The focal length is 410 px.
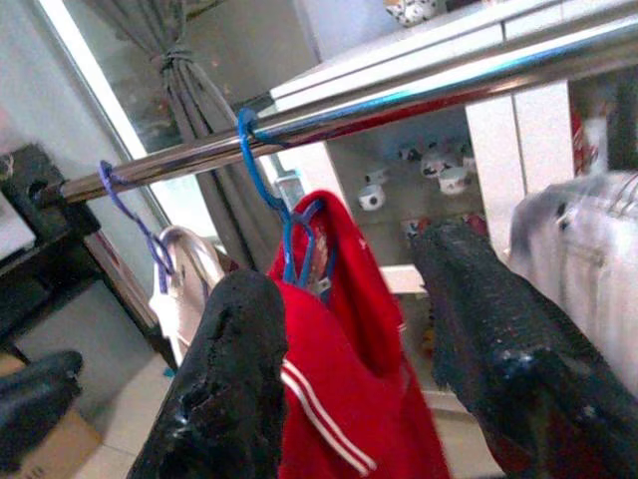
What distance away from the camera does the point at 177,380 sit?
2.54 inches

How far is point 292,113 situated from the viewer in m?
0.228

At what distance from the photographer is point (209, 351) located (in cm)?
6.7

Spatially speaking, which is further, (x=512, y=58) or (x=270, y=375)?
(x=512, y=58)

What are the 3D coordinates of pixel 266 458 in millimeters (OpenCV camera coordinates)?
(-8, 36, 64)

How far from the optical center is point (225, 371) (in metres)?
0.065

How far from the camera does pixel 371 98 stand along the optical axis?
0.638 feet

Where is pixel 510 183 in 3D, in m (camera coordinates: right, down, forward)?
(0.274, -0.074, 0.578)

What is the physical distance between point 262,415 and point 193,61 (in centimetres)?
99.8

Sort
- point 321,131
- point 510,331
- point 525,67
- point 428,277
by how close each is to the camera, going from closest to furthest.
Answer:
point 510,331, point 428,277, point 525,67, point 321,131

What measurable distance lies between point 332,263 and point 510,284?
0.883ft

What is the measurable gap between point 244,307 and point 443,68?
0.146 metres

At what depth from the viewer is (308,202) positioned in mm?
330

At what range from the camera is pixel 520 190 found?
22.67 inches

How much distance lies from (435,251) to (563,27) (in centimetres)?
12.8

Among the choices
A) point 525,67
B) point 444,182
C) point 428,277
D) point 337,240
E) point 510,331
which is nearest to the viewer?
point 510,331

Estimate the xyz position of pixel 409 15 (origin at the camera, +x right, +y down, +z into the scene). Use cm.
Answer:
(16.5, -40.3, 74.0)

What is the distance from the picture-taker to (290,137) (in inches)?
9.29

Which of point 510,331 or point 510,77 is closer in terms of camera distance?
point 510,331

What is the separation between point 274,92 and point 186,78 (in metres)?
0.334

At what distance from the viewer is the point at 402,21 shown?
2.523 ft

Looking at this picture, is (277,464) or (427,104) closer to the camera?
(277,464)

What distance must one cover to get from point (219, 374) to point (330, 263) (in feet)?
0.894
